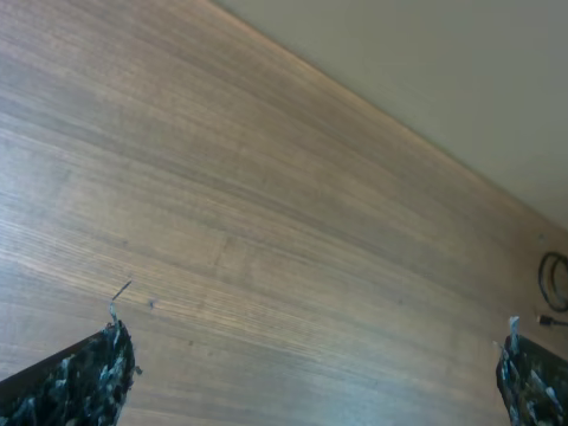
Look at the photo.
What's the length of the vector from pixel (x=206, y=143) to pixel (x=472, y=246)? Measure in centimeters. 45.7 centimeters
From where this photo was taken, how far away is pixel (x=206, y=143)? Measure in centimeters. 45.6 centimeters
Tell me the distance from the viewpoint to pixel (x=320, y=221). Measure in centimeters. 49.7 centimeters
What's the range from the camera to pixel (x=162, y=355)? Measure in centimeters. 38.0 centimeters
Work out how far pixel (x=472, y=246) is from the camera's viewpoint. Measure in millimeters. 616 millimeters
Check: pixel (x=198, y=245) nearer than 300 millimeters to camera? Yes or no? No
